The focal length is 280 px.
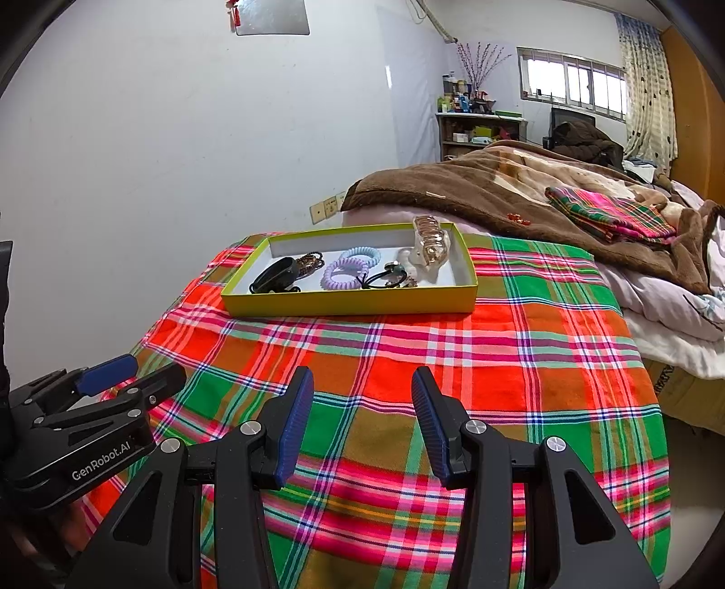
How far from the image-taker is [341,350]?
248 millimetres

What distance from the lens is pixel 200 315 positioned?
1.027 feet

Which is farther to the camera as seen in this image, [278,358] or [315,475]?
[278,358]

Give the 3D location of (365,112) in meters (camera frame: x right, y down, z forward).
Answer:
(0.026, -1.054, 1.274)

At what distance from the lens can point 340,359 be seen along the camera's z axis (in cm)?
24.0

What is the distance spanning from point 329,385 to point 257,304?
0.128 meters

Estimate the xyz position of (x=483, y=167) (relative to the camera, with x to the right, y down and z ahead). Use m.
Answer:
(0.351, -0.390, 0.675)

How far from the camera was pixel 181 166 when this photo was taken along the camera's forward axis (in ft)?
2.320

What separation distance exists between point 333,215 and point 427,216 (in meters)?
1.109

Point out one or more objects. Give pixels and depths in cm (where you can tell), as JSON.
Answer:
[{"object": "light blue spiral hair tie", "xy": [364, 251]}, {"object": "folded plaid cloth", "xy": [607, 213]}, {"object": "yellow-green tray", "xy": [349, 307], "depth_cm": 27.4}, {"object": "bead", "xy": [390, 274]}, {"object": "purple spiral hair tie", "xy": [345, 273]}, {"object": "black band", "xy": [274, 277]}]

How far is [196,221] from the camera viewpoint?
2.730 ft

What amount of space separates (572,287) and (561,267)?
0.047 meters

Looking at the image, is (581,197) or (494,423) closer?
(494,423)

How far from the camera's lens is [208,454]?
0.066m

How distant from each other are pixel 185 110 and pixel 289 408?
40.75 inches

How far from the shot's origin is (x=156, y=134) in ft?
1.918

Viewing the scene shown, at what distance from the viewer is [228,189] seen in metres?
0.887

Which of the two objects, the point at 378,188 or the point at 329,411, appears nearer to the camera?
the point at 329,411
